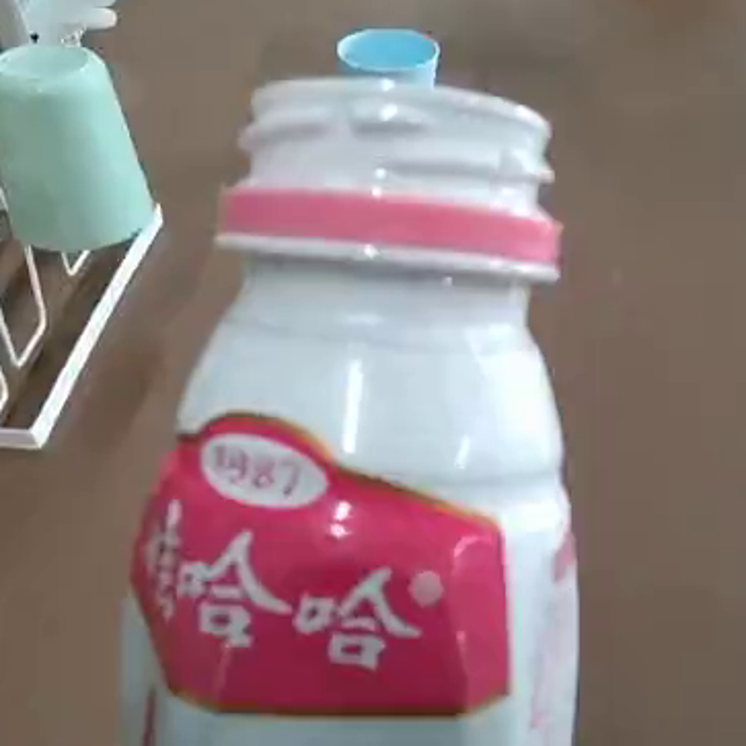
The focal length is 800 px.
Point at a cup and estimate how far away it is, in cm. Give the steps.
Location: (391, 56)
Edges: (337, 48), (439, 59)
Size in pixels = √((439 - 337)² + (59 - 48)²) = 103 px
Actual size ≈ 7.6 cm
Distance from the camera = focal length · actual size / size in pixels = 800 · 7.6 / 103 = 59.0 cm
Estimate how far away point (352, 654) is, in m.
0.077
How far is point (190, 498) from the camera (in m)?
0.081
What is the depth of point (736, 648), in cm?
35.5
